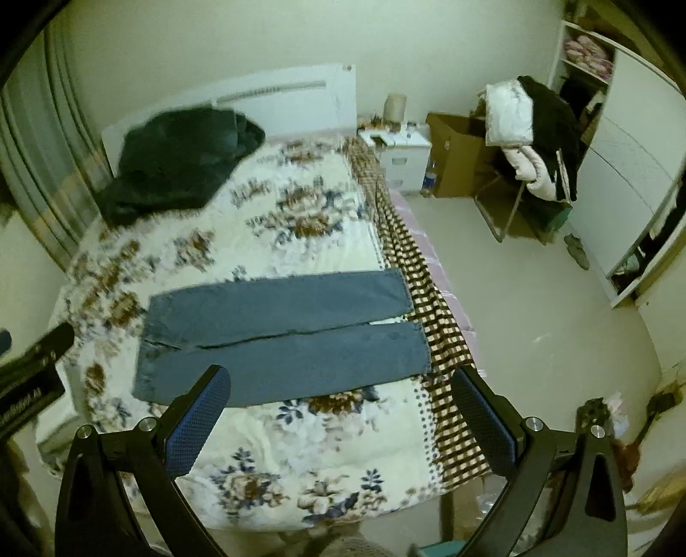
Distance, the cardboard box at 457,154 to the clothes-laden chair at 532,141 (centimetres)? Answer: 53.9cm
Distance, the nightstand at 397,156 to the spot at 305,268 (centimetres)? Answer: 109.0cm
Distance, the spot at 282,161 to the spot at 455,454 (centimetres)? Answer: 135.7cm
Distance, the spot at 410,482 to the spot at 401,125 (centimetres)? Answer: 190.0cm
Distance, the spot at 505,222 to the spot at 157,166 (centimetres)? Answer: 215.2cm
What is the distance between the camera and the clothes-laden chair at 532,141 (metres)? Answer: 1.000m
